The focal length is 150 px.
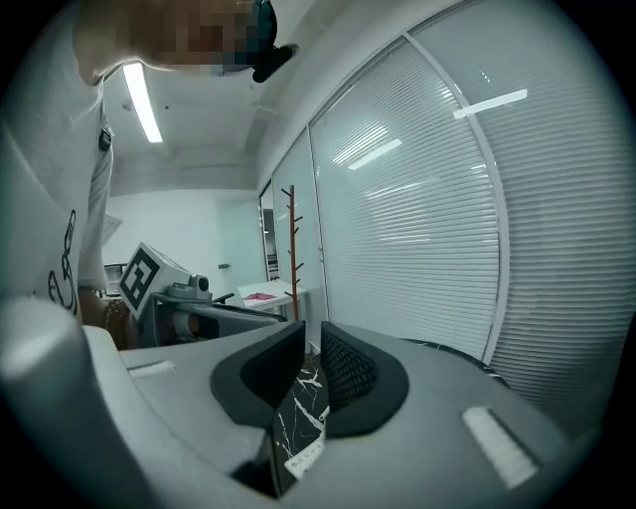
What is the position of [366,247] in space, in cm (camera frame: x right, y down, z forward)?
(30.6, -3.2, 91.1)

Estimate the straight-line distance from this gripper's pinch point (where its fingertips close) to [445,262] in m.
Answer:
0.72

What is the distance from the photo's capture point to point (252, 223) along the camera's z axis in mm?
2961

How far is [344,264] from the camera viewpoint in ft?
3.55

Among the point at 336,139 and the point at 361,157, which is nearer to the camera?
the point at 361,157

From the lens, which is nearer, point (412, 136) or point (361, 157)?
point (412, 136)

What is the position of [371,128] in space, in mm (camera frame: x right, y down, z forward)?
(332, -759, 740)

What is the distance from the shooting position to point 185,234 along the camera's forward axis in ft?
7.63

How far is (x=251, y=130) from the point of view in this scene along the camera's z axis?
224.1cm

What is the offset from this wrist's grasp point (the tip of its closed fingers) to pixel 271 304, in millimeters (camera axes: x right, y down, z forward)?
(-447, 472, 1314)

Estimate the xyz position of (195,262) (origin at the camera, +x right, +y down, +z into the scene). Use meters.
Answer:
(-2.342, 0.207, 2.419)

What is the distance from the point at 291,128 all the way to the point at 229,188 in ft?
6.33

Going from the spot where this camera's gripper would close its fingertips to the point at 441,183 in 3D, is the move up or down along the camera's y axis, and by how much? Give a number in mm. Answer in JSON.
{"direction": "up", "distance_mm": 354}

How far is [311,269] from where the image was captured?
145.8cm

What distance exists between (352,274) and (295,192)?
110.6 cm

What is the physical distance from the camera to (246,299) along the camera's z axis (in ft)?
4.74

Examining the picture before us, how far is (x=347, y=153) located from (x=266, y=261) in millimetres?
2670

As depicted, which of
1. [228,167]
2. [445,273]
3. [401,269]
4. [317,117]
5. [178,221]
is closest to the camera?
[445,273]

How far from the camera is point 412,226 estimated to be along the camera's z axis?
656mm

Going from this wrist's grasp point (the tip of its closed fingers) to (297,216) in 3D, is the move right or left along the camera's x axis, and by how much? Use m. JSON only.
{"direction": "left", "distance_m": 0.206}

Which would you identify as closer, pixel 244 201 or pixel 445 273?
pixel 445 273

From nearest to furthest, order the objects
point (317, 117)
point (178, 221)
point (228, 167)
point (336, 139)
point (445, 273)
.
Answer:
point (445, 273)
point (336, 139)
point (317, 117)
point (178, 221)
point (228, 167)

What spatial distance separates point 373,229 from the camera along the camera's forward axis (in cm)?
85.3

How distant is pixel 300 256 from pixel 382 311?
1029mm

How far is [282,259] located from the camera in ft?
6.88

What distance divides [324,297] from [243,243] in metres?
2.28

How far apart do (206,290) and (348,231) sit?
37.04 inches
